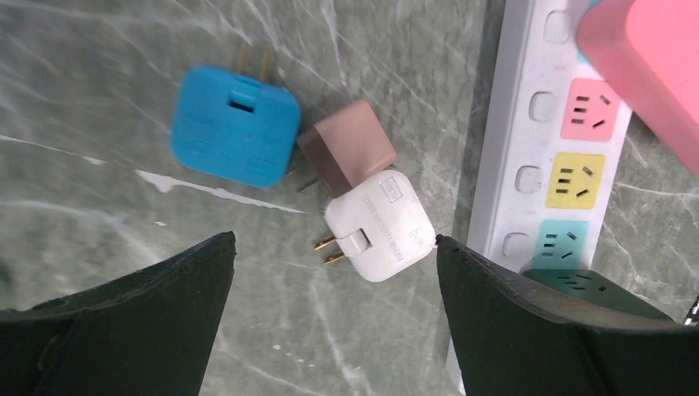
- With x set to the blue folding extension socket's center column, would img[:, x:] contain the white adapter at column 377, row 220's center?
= yes
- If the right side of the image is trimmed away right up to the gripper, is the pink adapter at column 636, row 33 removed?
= yes
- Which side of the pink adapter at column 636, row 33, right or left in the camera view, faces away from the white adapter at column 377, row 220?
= right
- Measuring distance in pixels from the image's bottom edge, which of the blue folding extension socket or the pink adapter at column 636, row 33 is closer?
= the blue folding extension socket
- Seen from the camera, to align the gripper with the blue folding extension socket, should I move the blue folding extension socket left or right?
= right
